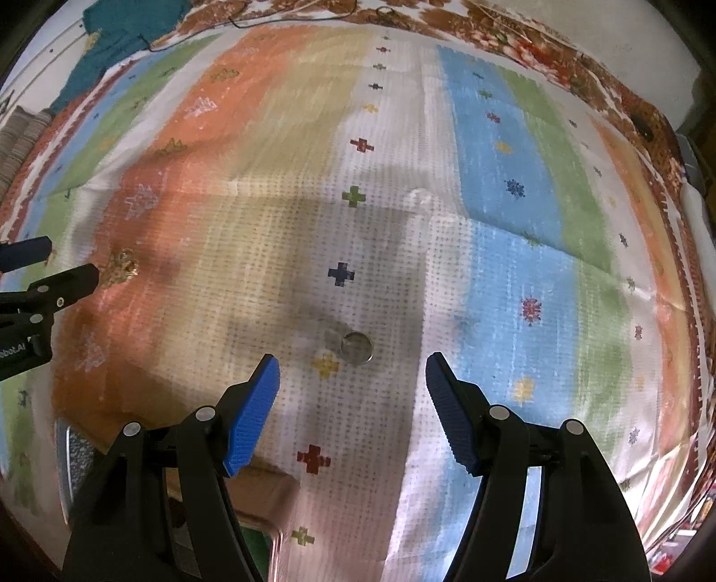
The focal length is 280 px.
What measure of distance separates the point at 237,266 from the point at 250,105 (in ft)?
0.601

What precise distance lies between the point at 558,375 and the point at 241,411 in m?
0.212

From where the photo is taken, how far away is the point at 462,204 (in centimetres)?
19.3

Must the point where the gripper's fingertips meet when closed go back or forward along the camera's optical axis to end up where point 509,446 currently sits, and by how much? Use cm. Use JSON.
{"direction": "back", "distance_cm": 7.0}

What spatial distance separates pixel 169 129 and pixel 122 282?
0.579 ft

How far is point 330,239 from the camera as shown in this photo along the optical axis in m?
0.178

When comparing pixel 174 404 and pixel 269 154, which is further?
pixel 269 154

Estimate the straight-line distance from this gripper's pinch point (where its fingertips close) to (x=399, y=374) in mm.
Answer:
36

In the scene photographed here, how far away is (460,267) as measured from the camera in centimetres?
17.5

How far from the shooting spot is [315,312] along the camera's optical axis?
164 mm

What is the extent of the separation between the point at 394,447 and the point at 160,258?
0.674ft

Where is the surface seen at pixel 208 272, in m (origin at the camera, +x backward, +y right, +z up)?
(-0.167, -0.100, 0.013)

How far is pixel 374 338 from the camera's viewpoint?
0.160 m

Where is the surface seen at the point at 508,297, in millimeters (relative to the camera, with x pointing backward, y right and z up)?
(-174, 107, -4)

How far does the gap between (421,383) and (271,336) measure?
9.3 cm

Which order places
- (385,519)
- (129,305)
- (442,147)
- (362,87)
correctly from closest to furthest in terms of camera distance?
(385,519)
(129,305)
(442,147)
(362,87)

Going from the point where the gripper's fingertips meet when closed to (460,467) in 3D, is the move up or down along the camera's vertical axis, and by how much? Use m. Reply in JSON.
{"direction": "down", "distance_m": 0.072}

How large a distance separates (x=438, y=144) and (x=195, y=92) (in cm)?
29.3

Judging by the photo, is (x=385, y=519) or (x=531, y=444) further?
(x=385, y=519)

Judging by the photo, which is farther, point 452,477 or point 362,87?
point 362,87

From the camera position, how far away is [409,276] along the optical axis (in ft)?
0.563

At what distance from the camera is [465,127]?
228 millimetres

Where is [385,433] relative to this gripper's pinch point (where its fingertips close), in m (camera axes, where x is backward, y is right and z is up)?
(-0.013, 0.015, -0.044)

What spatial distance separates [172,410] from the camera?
13.7 cm

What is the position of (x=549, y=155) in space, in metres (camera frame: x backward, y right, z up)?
(-0.238, 0.229, 0.164)

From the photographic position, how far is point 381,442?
0.141 metres

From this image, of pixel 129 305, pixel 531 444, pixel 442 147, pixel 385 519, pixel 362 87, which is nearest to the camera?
pixel 531 444
